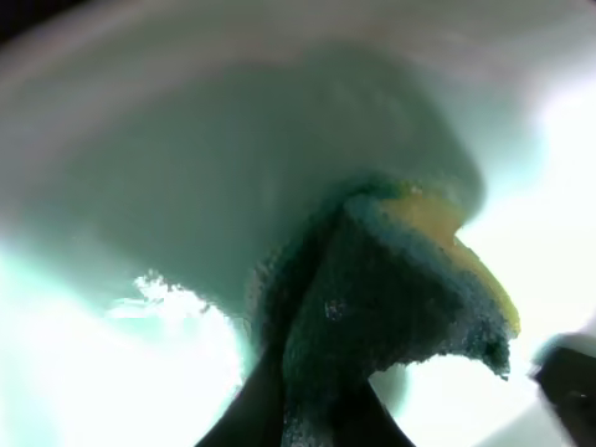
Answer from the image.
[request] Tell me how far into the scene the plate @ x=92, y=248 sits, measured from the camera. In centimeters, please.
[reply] approx. 8.3cm
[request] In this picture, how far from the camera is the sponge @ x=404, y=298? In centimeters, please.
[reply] approx. 8.0cm
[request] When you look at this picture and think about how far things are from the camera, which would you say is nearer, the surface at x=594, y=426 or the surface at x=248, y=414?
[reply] the surface at x=248, y=414
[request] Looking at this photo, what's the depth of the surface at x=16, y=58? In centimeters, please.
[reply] approx. 6.5cm
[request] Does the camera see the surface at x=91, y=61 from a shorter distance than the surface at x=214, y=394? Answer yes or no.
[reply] yes
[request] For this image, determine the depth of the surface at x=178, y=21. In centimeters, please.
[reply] approx. 6.7cm
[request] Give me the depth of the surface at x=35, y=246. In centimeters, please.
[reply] approx. 7.9cm
